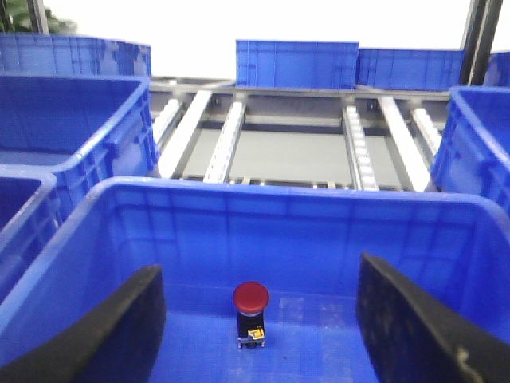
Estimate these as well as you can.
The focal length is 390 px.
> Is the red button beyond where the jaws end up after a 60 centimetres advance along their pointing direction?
No.
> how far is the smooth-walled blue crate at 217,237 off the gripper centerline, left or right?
Lining my fingers up with the smooth-walled blue crate at 217,237 takes a sideways move of 4.5 centimetres to the left.
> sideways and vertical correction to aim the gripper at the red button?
Aligning the claw with the red button in the gripper's own frame takes 0.5 centimetres to the left and 18.4 centimetres down.
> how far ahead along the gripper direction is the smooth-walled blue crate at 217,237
The gripper's remaining advance to be level with the smooth-walled blue crate at 217,237 is 31.1 centimetres.
